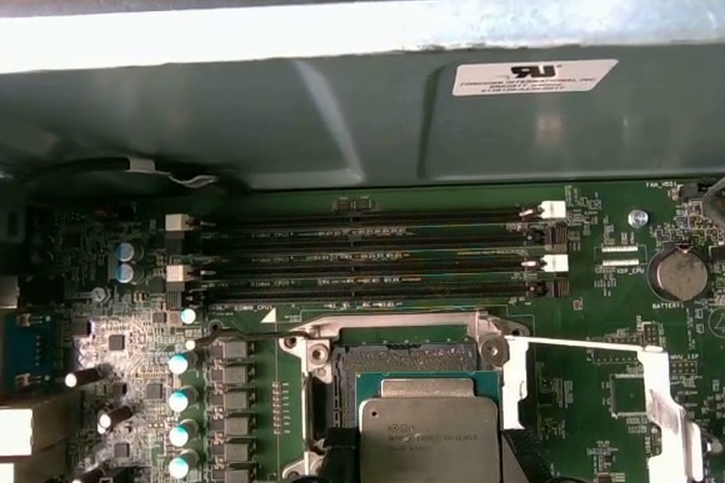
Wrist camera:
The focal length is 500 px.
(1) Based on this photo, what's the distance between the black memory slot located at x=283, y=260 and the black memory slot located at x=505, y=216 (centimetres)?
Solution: 9 centimetres
